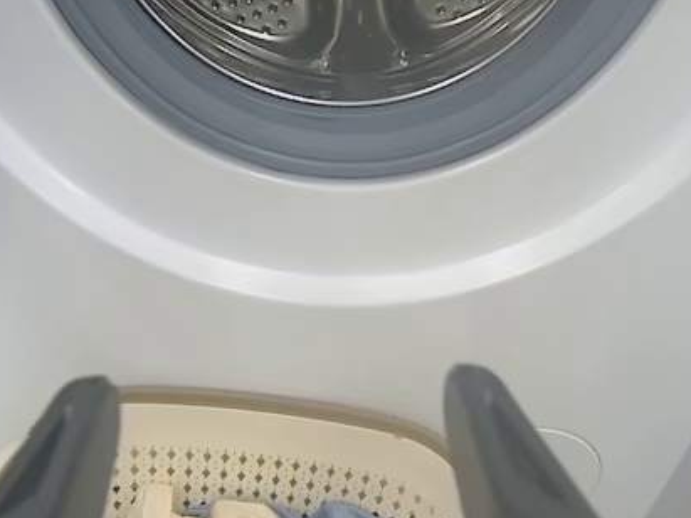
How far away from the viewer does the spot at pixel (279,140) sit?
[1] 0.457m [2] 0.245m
1
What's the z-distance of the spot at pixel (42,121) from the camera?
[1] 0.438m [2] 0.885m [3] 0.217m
1
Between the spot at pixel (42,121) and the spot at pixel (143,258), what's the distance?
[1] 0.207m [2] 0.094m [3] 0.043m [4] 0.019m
2
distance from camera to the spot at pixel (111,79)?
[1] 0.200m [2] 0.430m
2
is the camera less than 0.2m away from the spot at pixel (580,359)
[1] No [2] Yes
1
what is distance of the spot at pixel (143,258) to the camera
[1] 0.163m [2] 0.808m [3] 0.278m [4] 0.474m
4
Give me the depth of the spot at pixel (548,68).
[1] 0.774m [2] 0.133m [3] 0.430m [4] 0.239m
3
